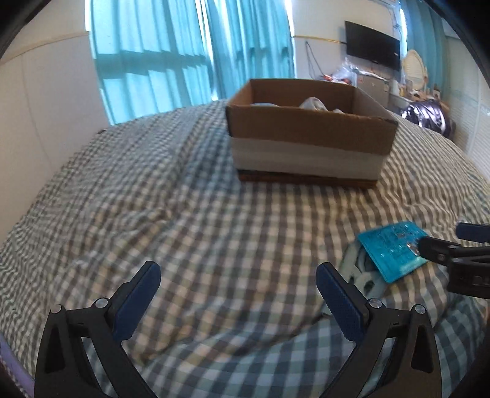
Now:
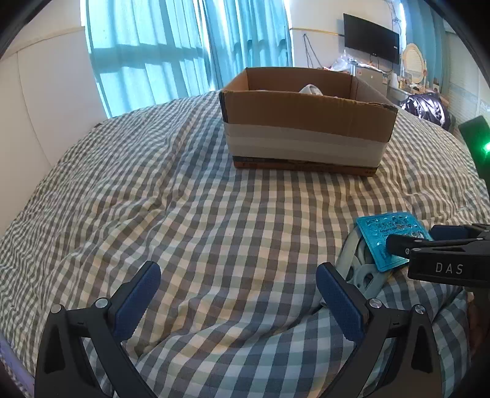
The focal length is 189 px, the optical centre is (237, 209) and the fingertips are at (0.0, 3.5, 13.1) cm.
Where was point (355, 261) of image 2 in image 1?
[355, 270]
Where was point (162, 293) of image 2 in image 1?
[167, 303]
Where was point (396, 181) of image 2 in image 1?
[396, 193]
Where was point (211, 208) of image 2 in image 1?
[215, 221]
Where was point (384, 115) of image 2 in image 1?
[385, 129]
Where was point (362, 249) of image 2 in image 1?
[362, 259]
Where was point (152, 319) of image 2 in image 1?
[158, 328]
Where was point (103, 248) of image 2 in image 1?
[109, 258]
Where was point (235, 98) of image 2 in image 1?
[240, 112]
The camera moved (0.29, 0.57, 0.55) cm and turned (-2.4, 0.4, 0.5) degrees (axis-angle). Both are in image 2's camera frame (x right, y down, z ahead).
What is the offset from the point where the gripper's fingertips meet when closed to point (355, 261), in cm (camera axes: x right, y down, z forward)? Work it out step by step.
Match in image 1: (355, 270)
Lens distortion: too large to triangulate
Estimated depth ≈ 14.2 cm
Right of the camera ≈ 10.7 cm
Down from the camera ≈ 4.7 cm
From the fingertips = (right, down, depth) − fingertips = (10.7, 4.7, 14.2) − (0.0, 3.5, 13.1) = (10.7, 1.2, 1.1) cm
Between the fingers? no
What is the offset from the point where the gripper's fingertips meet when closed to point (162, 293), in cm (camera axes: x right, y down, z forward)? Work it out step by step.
Match in image 1: (167, 303)
Lens distortion: too large to triangulate
Estimated depth ≈ 14.1 cm
Right of the camera ≈ -6.4 cm
Down from the camera ≈ 7.1 cm
From the fingertips = (right, down, depth) − fingertips = (-6.4, 7.1, 14.1) − (0.0, 3.5, 13.1) = (-6.4, 3.6, 1.0) cm
Between the fingers? no
